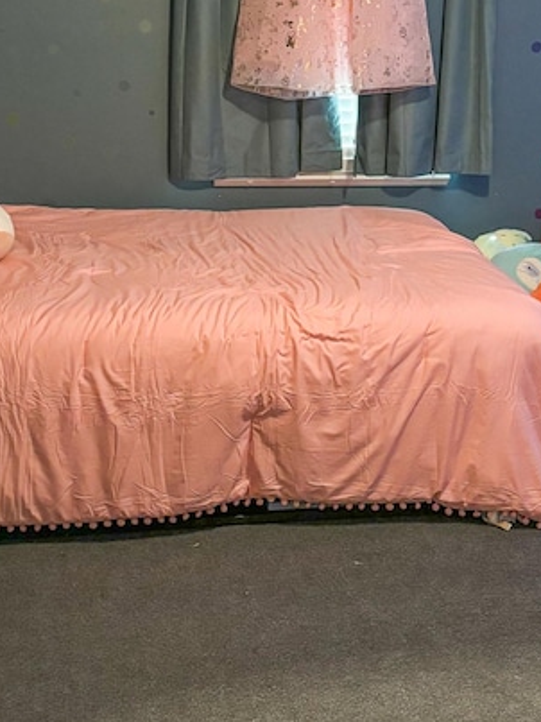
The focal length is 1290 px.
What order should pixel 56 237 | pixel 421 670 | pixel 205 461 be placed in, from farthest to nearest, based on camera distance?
pixel 56 237 → pixel 205 461 → pixel 421 670

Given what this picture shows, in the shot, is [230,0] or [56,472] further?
[230,0]

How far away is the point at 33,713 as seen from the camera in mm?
2565

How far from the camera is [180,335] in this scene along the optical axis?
3146 millimetres

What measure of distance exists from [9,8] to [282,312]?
5.32 ft

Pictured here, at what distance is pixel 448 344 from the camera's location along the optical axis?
3201 mm

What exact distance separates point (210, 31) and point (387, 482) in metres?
1.68

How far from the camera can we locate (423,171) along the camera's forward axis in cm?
440

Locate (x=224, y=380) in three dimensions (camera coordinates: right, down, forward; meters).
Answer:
(-0.11, 0.05, 3.15)

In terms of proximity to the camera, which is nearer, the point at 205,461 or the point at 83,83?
the point at 205,461

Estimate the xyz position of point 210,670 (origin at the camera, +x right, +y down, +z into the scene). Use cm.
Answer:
(-12, 63, 271)

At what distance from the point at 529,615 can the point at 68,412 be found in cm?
115

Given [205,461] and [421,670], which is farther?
[205,461]

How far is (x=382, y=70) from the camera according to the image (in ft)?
13.6

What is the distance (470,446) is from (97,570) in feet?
3.14

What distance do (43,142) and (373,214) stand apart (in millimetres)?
1132

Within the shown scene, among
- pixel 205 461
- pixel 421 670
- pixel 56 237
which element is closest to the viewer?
pixel 421 670

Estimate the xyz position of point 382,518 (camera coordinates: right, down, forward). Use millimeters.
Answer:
(286, 399, 3366)

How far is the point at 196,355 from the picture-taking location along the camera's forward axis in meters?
3.14

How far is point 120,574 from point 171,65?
1857mm

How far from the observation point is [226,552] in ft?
10.5

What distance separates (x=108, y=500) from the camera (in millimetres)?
3195

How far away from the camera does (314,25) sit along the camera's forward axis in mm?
4071
